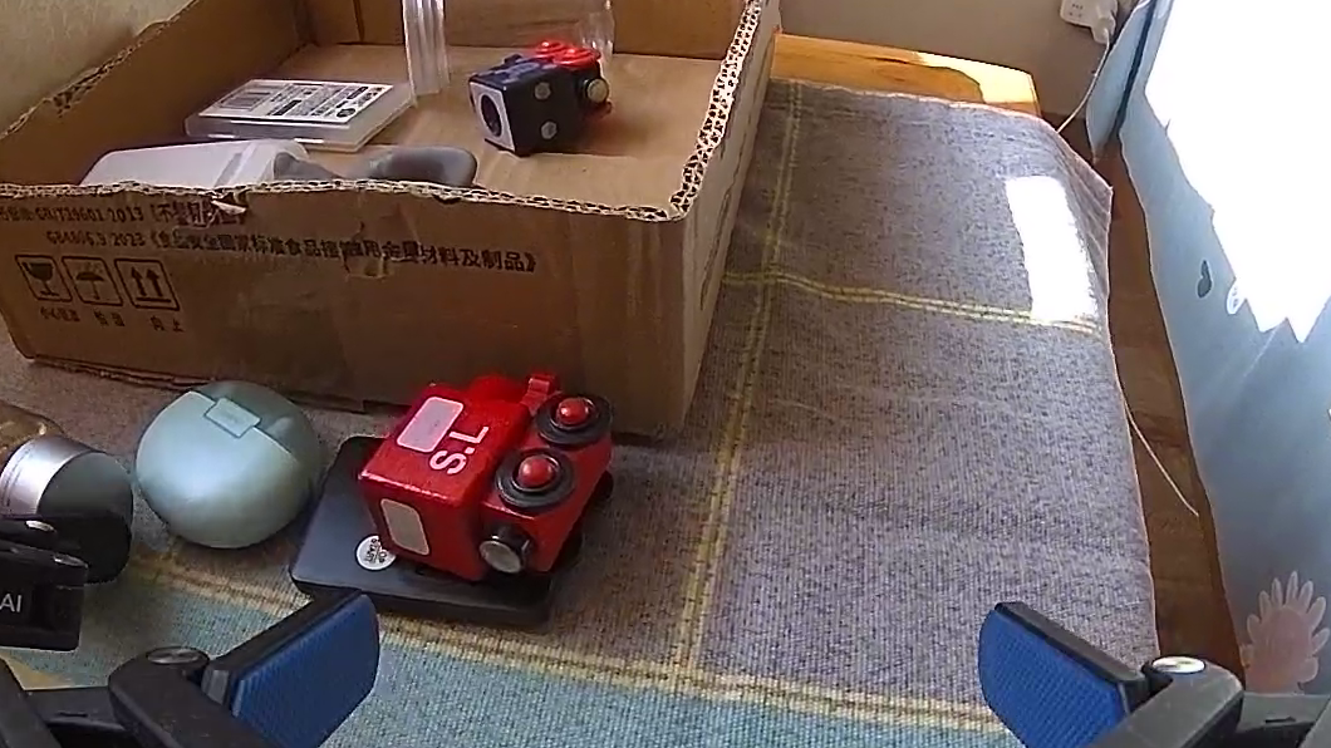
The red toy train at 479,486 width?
4.9 cm
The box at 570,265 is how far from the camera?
22.2 cm
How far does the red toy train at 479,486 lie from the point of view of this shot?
20.7 cm
